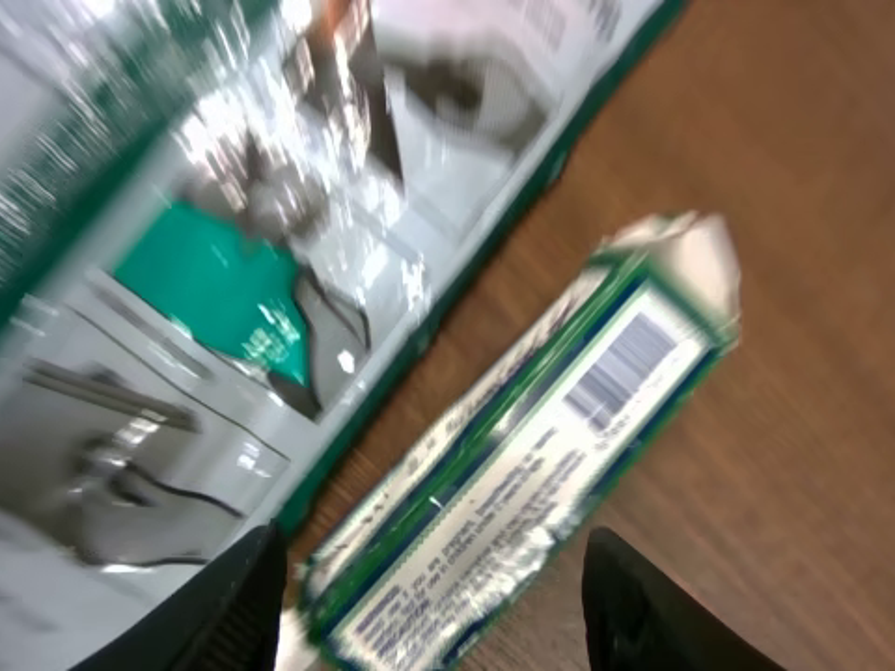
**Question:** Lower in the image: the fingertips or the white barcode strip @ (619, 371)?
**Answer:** the fingertips

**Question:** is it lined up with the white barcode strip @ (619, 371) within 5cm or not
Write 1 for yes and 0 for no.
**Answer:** 1

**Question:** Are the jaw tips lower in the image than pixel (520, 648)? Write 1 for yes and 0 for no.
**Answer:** 0

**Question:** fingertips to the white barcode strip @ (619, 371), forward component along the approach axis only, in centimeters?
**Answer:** 2.4cm

